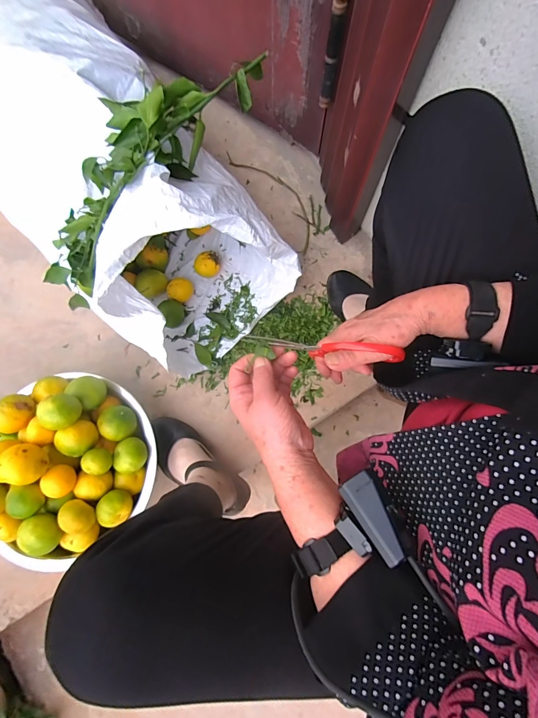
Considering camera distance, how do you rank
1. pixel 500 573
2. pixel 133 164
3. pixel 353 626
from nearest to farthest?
1. pixel 500 573
2. pixel 353 626
3. pixel 133 164

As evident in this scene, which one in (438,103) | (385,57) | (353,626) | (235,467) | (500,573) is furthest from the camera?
(235,467)

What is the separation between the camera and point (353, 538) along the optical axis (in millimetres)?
280

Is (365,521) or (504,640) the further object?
(365,521)

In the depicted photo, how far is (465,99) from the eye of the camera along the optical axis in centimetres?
35.5

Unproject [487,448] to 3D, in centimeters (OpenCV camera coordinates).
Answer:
(16.4, 6.7, 25.7)

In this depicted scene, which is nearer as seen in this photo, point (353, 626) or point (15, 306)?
point (353, 626)

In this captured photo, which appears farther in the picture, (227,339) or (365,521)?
(227,339)

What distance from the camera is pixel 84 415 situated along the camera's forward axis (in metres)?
0.627

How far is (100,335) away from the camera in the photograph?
29.85 inches

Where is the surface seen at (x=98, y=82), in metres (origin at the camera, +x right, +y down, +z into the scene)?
(-0.264, -0.426, 0.528)

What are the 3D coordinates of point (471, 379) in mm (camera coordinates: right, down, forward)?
(183, 18, 310)

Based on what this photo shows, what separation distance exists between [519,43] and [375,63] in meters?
0.157

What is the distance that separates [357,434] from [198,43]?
922mm

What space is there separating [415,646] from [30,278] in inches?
36.59

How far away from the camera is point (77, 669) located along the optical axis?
0.739 ft

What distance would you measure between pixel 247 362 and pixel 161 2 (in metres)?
0.814

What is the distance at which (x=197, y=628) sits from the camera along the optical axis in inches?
10.56

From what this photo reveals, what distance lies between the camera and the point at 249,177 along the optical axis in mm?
817

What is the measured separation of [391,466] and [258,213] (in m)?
0.482

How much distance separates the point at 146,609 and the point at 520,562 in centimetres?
25.0

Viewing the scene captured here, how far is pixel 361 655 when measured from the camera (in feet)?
0.808

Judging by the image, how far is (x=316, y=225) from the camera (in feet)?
2.601
